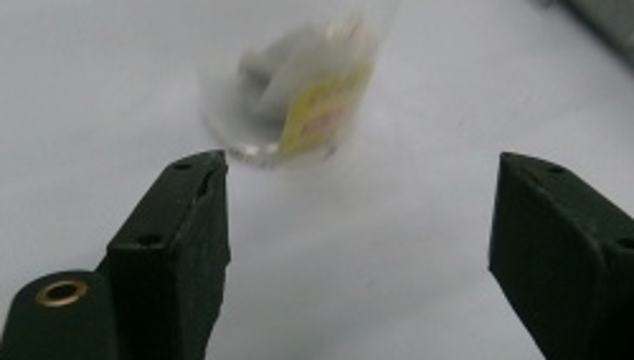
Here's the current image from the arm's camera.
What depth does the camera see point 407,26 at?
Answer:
20.9 centimetres.
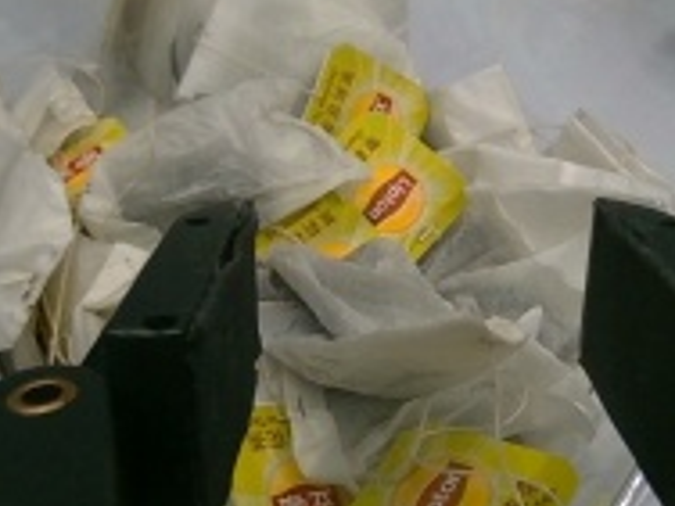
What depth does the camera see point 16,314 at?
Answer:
14.1 centimetres.
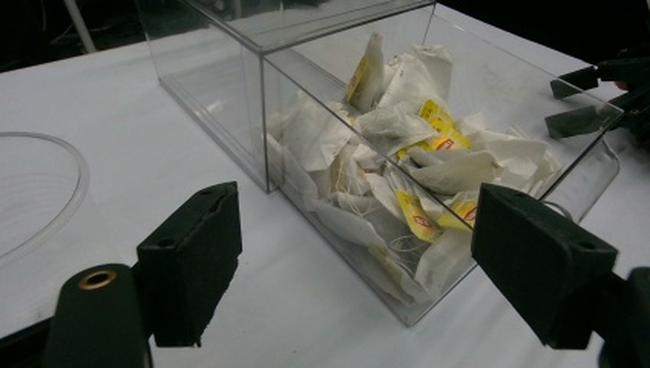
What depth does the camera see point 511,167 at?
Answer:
19.0 centimetres.
